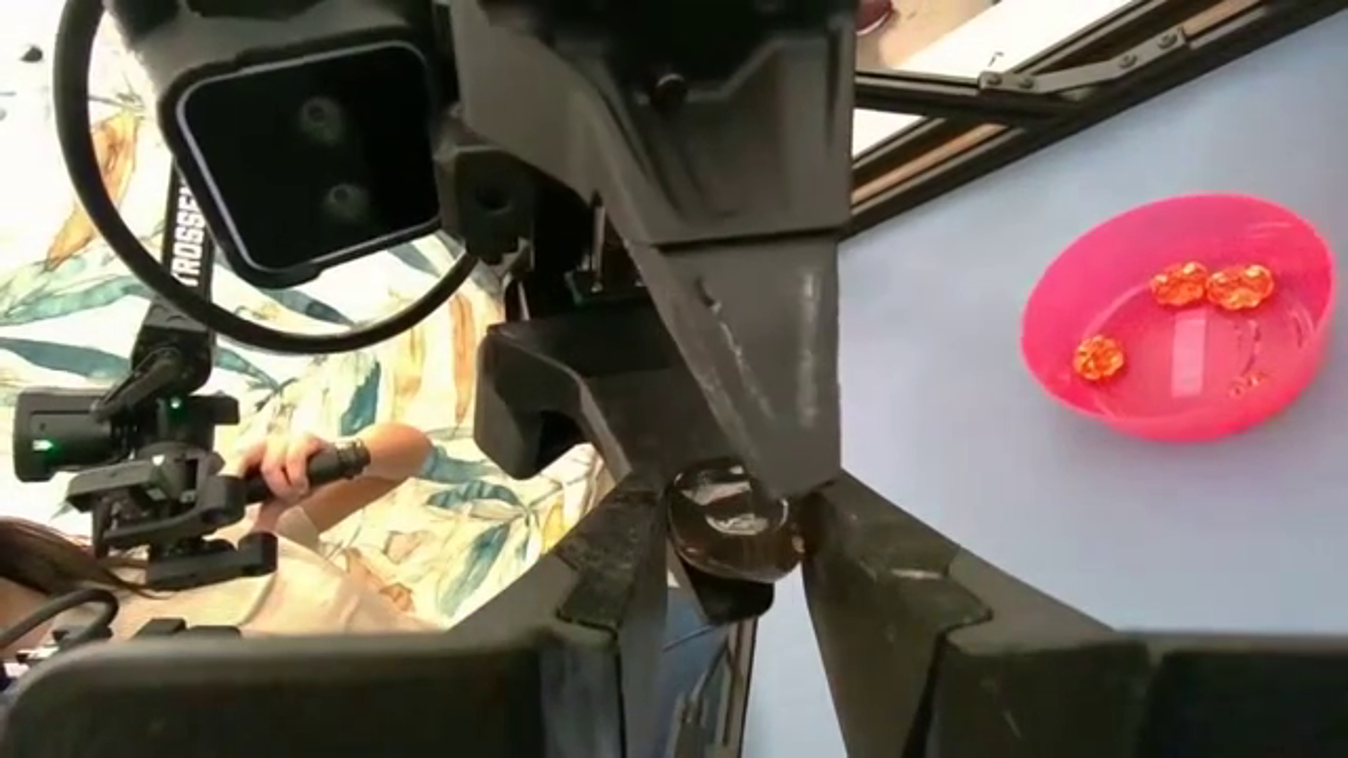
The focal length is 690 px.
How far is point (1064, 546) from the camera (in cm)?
32.4
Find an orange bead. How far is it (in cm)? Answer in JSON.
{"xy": [1182, 283], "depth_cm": 32.9}
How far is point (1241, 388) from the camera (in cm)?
29.7
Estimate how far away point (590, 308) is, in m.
0.15
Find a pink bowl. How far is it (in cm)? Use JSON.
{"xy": [1218, 369], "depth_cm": 30.7}
